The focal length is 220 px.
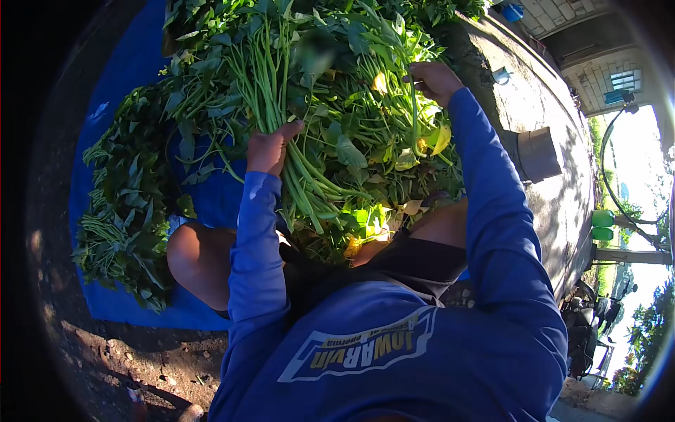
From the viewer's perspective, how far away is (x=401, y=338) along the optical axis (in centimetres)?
23.4

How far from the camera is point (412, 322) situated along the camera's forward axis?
0.271m

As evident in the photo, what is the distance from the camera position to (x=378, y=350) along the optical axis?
230 mm

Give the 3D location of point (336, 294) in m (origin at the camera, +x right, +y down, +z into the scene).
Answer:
(-0.036, 0.129, 0.347)

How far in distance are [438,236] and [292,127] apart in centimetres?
39.3

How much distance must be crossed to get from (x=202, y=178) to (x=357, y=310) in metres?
0.697

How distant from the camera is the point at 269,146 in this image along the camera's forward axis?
0.301 metres

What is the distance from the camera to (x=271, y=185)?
0.310 m

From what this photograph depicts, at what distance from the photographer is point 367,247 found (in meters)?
0.717

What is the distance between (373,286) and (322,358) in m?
0.162

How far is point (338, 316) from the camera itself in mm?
307

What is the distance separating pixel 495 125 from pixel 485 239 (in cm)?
76.5

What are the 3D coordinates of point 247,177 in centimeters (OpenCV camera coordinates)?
(-17.0, -6.2, 29.9)

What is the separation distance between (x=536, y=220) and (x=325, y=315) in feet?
3.780

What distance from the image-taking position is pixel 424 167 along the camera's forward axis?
73.9cm

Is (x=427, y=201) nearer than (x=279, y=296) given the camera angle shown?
No

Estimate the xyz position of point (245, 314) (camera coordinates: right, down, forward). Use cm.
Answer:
(-17.6, 15.2, 28.4)

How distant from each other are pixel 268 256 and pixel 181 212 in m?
0.607

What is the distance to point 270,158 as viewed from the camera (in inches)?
11.78
